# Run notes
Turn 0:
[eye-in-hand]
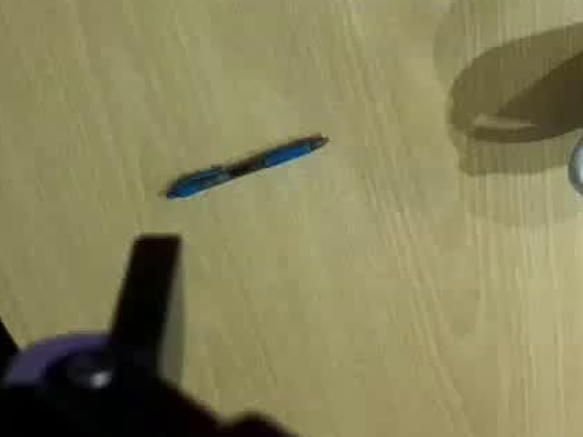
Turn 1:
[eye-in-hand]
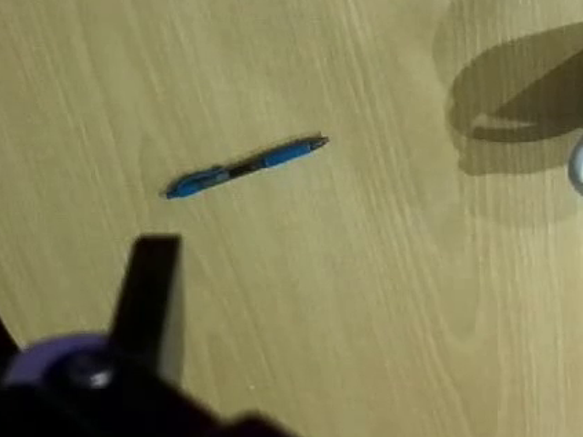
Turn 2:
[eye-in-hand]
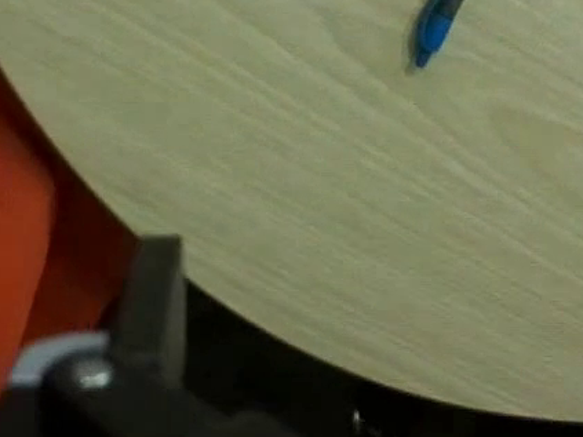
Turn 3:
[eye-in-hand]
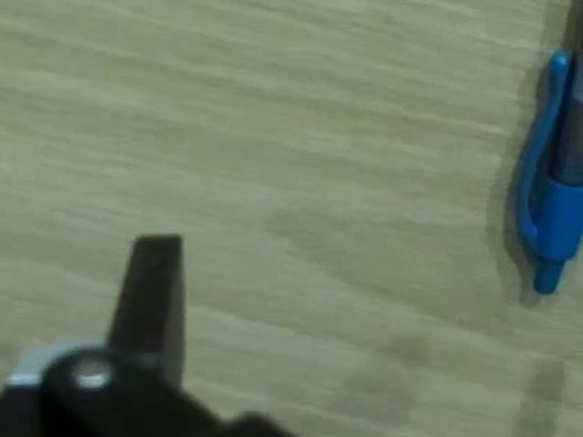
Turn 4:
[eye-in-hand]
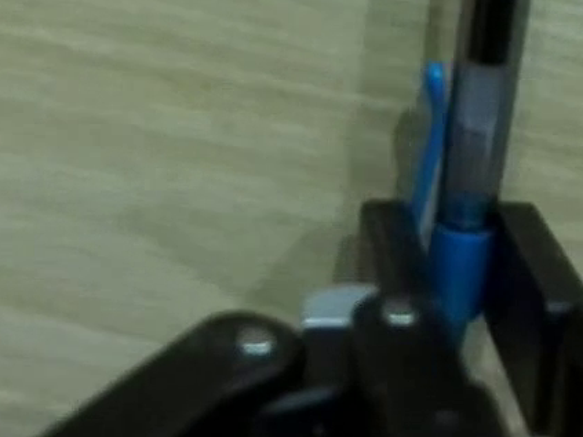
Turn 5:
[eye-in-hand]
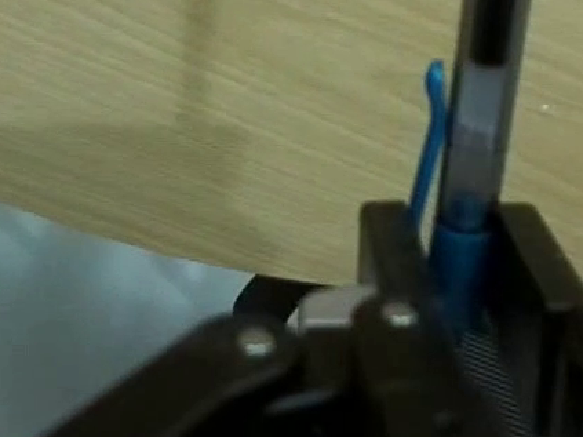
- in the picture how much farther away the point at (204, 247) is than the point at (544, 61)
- Roughly 12.6 cm.
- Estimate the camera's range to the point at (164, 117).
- Roughly 48.4 cm.
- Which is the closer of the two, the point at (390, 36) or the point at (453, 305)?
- The point at (453, 305).
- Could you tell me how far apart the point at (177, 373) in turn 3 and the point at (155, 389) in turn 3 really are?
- Roughly 3.0 cm.
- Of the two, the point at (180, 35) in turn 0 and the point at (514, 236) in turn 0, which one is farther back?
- The point at (514, 236) in turn 0.
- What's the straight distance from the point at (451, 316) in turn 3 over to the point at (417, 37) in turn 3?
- Roughly 7.1 cm.
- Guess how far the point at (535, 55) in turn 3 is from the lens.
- Roughly 20.1 cm.
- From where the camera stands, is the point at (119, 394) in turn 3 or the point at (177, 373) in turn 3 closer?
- The point at (119, 394) in turn 3.
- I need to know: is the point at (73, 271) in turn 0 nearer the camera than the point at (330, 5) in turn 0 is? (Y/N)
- N.
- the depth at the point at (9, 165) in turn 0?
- Roughly 80.9 cm.
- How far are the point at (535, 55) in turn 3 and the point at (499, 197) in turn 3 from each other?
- Roughly 3.3 cm.
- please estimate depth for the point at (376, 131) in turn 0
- Roughly 79.1 cm.
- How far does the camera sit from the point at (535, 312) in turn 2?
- Roughly 64.2 cm.
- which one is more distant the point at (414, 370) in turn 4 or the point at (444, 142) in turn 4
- The point at (444, 142) in turn 4.
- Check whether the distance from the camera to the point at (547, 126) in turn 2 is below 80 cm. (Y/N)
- Y.
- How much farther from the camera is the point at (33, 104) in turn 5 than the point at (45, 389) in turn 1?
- 35.8 cm.
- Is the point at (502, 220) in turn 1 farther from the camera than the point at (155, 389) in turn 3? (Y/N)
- Y.
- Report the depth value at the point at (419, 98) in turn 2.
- Roughly 52.8 cm.
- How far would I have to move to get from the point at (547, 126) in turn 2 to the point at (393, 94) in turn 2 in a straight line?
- Roughly 9.5 cm.
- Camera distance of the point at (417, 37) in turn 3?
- Roughly 19.7 cm.
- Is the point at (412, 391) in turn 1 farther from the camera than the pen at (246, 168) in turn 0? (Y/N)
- Y.
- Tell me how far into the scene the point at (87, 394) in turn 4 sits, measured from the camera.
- Roughly 20.1 cm.
